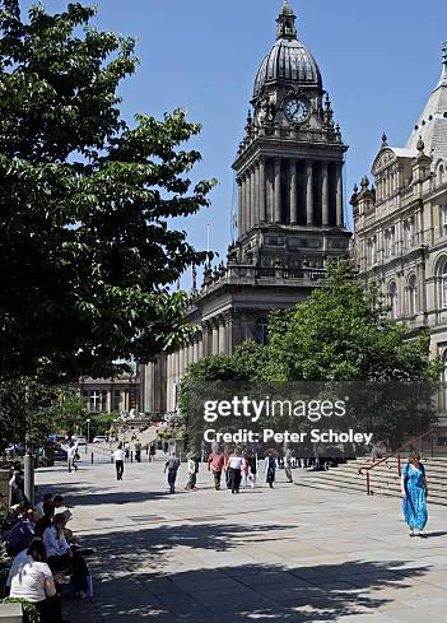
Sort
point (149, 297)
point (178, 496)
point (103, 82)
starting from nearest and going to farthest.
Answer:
1. point (149, 297)
2. point (103, 82)
3. point (178, 496)

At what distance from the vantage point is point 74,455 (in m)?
51.7

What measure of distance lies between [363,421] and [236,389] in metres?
21.0

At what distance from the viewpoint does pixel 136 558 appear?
16.8 meters

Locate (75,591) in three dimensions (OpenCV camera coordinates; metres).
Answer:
(-2.21, 4.20, 13.06)

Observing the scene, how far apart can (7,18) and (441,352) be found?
3885 cm

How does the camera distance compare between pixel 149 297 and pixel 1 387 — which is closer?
pixel 149 297

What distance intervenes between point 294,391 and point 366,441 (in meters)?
4.33

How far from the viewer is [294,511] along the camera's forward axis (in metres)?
24.7

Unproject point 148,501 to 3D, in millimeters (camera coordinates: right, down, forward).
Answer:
(-2572, 6493, 29756)

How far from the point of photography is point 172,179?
13.4 meters

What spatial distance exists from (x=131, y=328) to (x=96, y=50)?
5122 mm

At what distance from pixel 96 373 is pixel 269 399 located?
33947mm

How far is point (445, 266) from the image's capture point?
4788cm

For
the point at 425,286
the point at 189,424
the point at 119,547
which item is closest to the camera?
the point at 119,547

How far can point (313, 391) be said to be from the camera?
41.1 meters

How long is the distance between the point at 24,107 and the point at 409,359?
1258 inches

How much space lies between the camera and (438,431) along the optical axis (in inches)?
1429

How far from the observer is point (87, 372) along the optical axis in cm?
1288

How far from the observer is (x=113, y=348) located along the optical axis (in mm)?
11165

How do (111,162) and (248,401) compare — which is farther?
(248,401)

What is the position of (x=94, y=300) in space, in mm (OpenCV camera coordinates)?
(-1598, -143, 10736)

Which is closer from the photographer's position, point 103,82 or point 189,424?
point 103,82
